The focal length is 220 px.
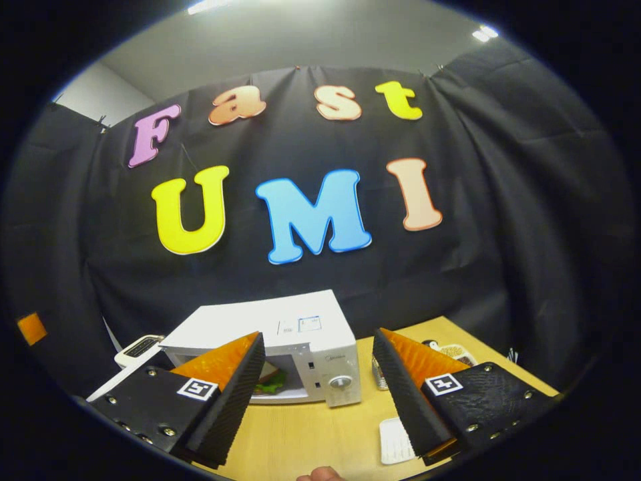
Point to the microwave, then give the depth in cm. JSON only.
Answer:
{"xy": [293, 327], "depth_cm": 39.5}

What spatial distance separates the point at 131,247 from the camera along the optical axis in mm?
584

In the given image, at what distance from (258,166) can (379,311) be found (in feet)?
2.328

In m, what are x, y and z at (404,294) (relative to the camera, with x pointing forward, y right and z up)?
(0.710, 0.305, -0.222)

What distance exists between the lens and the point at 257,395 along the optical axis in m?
0.363

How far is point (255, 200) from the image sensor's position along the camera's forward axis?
2.150 feet

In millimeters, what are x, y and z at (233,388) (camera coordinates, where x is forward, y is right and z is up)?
(70, -40, -77)

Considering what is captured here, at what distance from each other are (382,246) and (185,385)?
2.357ft

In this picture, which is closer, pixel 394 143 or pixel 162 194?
pixel 162 194

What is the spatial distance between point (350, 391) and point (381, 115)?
103.4cm

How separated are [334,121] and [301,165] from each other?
0.830 ft

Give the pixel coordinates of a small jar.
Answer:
(378,375)

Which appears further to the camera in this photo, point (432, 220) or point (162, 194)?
point (432, 220)

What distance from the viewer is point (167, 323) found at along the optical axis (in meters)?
0.596

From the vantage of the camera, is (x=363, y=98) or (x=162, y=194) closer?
(x=162, y=194)

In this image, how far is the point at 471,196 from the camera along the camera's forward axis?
707 millimetres

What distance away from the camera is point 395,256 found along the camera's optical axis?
72.0 centimetres

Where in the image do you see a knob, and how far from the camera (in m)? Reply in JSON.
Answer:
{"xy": [340, 381], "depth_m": 0.317}

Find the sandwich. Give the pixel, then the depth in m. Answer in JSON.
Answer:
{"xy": [270, 381], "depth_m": 0.401}

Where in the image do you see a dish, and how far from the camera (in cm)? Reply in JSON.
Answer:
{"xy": [455, 351], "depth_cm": 42.9}

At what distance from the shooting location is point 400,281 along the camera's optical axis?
0.713 m

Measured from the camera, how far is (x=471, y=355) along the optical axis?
39.4 cm
